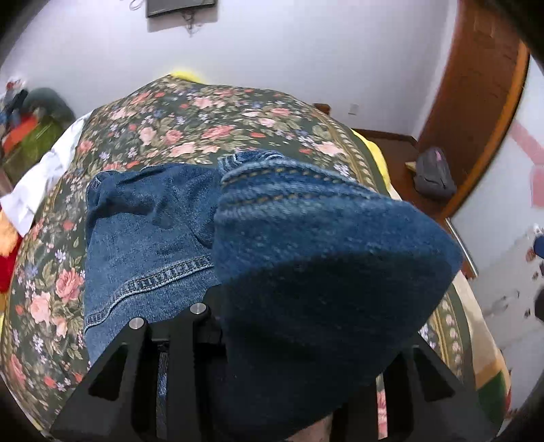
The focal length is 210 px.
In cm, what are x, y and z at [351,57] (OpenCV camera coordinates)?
(55.4, -113.5, 107.0)

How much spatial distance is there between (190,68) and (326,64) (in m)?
0.898

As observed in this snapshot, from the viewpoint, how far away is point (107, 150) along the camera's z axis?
35.5cm

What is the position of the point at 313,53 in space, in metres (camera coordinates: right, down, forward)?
(0.270, -1.087, 1.032)

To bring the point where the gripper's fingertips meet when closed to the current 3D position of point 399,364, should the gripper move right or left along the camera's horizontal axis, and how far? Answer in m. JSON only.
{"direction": "right", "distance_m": 0.042}

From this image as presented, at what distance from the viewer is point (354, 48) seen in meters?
1.010

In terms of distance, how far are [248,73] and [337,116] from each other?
0.777m

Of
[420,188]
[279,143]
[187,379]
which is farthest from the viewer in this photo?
[420,188]

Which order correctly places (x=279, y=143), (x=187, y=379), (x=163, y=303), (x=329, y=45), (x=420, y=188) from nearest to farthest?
(x=187, y=379)
(x=163, y=303)
(x=279, y=143)
(x=329, y=45)
(x=420, y=188)

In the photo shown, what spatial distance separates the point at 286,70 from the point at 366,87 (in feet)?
2.182

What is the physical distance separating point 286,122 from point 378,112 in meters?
1.568

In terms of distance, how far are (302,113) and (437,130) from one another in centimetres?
181.0

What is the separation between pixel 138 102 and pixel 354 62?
141.6cm

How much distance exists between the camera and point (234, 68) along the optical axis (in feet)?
3.431

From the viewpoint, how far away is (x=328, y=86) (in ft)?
4.105

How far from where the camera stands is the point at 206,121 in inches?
18.25

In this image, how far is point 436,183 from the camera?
1.083 metres

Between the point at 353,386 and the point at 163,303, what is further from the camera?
the point at 163,303

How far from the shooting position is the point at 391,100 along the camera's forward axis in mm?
1379

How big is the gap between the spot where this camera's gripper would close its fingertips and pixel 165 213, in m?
0.089

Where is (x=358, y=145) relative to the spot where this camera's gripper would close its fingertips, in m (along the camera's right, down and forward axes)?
(0.176, -0.185, 0.254)

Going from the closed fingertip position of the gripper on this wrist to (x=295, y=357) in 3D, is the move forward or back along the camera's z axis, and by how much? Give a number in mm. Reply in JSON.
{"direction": "back", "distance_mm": 84}

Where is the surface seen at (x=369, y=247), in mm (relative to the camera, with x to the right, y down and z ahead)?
(22, 7, 43)

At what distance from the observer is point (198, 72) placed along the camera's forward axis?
3.285ft

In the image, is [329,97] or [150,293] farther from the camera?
[329,97]

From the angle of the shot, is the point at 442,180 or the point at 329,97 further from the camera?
the point at 329,97

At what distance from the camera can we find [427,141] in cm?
153.2
